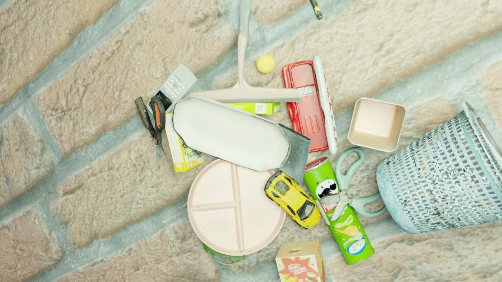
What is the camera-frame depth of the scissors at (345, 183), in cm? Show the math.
Opposite edges: (346, 150), (373, 217)
Actual span across the line of sight ≈ 15.3 cm
Span in pixels = sqrt((373 - 346)^2 + (217 - 150)^2) = 72 px
Focal length ≈ 360 px
Distance from the camera = focal length * actual span / span in pixels = 360 * 15.3 / 72 = 76.5 cm
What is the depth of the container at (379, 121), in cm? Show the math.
Opposite edges: (351, 119), (401, 131)
Actual span across the line of sight ≈ 10.1 cm
Span in pixels = sqrt((401 - 351)^2 + (131 - 119)^2) = 51 px
Distance from the camera = focal length * actual span / span in pixels = 360 * 10.1 / 51 = 71.3 cm
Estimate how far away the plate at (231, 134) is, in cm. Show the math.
Opposite edges: (172, 112), (289, 154)
Actual span across the line of sight ≈ 27.1 cm
Span in pixels = sqrt((289 - 172)^2 + (154 - 112)^2) = 124 px
Distance from the camera = focal length * actual span / span in pixels = 360 * 27.1 / 124 = 78.7 cm
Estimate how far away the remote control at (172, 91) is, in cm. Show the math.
Opposite edges: (190, 70), (162, 103)
Actual span across the line of sight ≈ 10.7 cm
Span in pixels = sqrt((190 - 162)^2 + (103 - 70)^2) = 43 px
Distance from the camera = focal length * actual span / span in pixels = 360 * 10.7 / 43 = 89.6 cm
